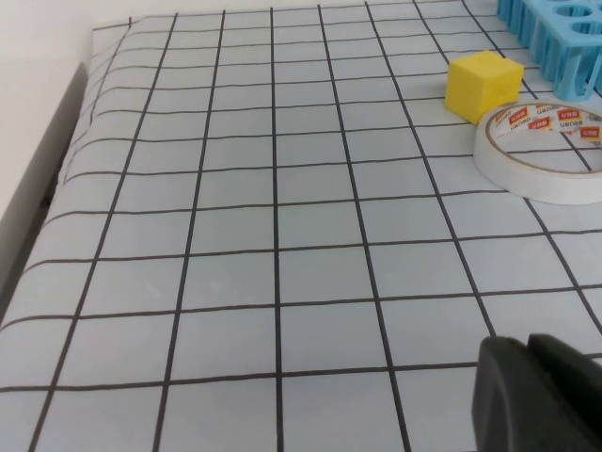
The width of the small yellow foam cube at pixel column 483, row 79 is 5 centimeters.
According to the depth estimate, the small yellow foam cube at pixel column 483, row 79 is 39 centimeters from the camera.
